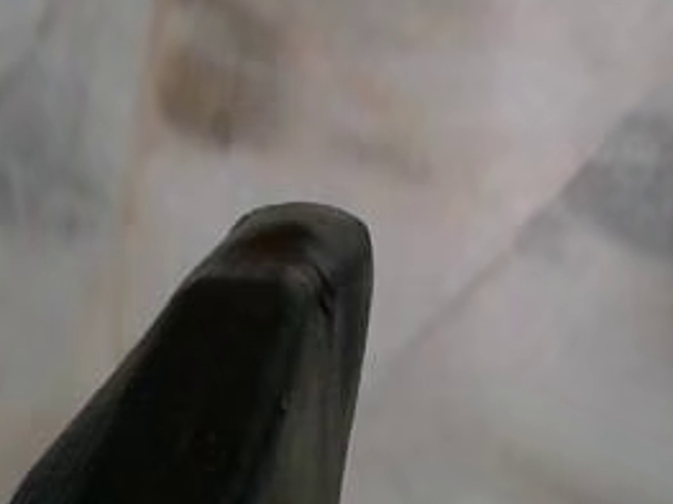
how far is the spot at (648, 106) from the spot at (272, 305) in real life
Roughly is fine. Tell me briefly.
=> About 57 centimetres, straight-line.
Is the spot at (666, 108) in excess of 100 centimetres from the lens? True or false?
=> false
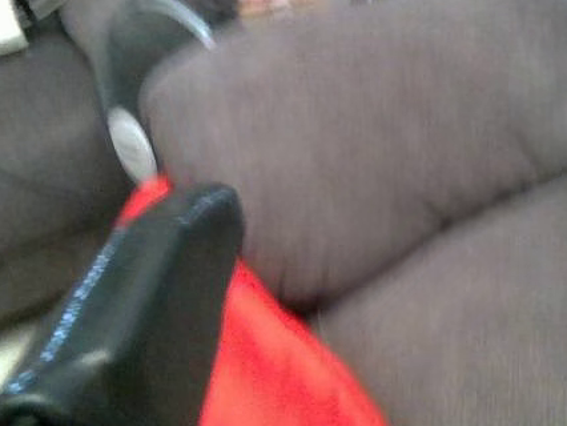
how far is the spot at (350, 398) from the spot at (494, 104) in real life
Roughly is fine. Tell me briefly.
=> About 28 centimetres, straight-line.
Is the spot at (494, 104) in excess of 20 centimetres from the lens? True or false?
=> true
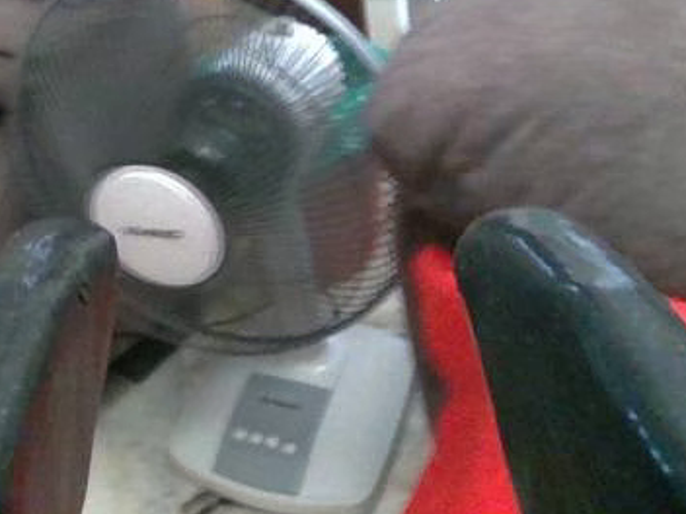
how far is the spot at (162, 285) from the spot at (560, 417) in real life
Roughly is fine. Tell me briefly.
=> About 52 centimetres, straight-line.
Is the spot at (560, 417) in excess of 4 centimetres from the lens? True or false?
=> true
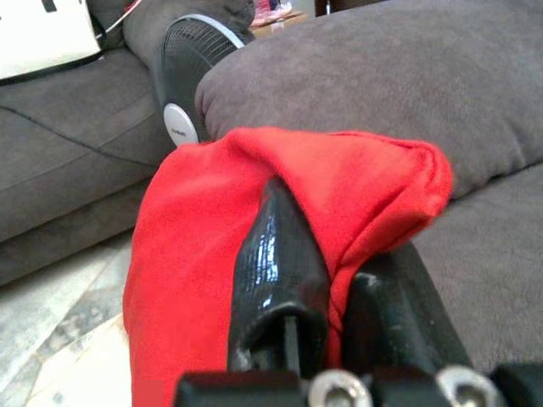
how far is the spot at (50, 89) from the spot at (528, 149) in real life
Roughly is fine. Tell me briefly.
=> About 90 centimetres, straight-line.
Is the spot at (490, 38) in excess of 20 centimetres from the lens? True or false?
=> true
